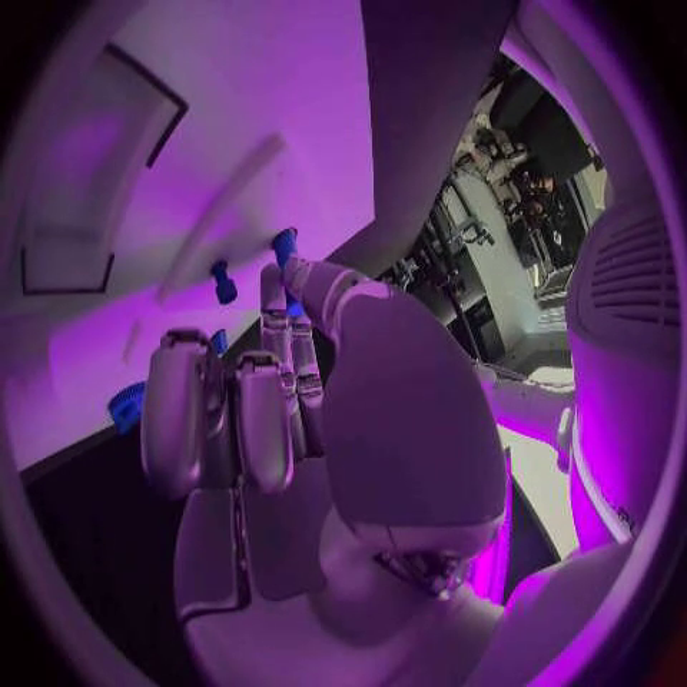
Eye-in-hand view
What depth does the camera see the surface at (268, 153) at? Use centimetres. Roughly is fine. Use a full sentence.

The distance between the lens and the surface at (268, 153) is 7cm.

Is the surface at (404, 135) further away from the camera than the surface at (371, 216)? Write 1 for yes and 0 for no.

0

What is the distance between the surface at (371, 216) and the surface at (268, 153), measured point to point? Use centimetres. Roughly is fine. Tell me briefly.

Straight-line distance, the surface at (371, 216) to the surface at (268, 153): 16cm.

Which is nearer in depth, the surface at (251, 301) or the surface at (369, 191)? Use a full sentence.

Of the surface at (369, 191) and the surface at (251, 301), the one nearer the lens is the surface at (369, 191).

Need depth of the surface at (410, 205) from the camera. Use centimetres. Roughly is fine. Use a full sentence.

Looking through the camera, the surface at (410, 205) is about 24cm away.

